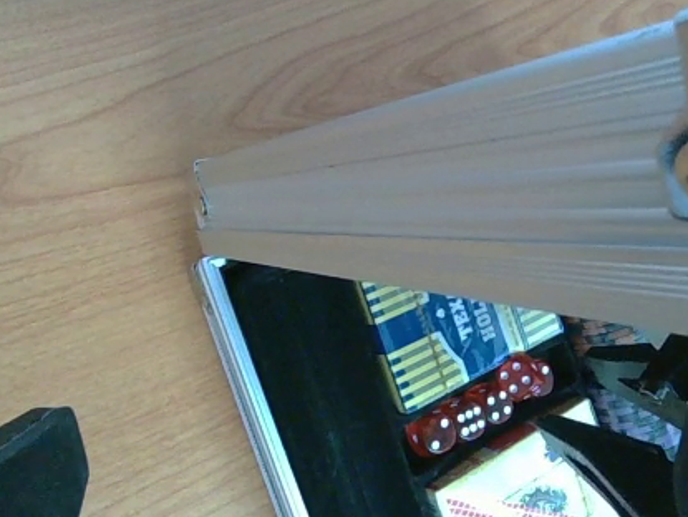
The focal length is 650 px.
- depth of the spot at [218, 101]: 270 mm.
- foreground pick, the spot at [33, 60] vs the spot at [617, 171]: The spot at [617, 171].
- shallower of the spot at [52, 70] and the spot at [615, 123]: The spot at [615, 123].
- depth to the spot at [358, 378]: 262 mm.
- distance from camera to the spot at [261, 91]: 278 mm.
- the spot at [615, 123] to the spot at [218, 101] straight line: 229 mm.
